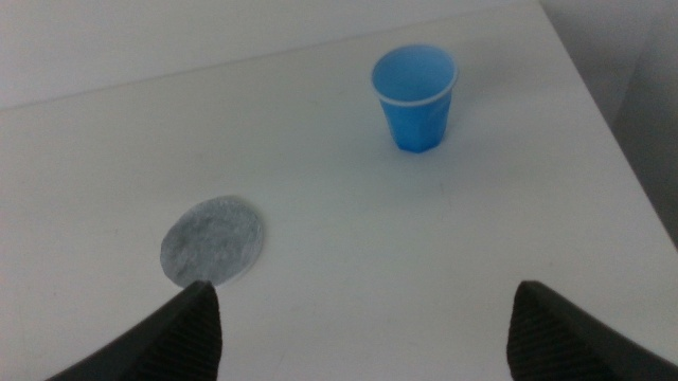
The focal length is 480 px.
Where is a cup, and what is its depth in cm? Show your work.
Location: (415, 73)
Edge pixels: (404, 46), (439, 140)
Size in pixels = √((439 - 404)² + (140 - 46)²) = 100 px
True size ≈ 8.6 cm
Depth = focal length · true size / size in pixels = 480 · 8.6 / 100 = 41.3 cm
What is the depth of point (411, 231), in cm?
38.8
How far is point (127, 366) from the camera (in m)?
0.078
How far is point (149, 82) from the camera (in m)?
0.579
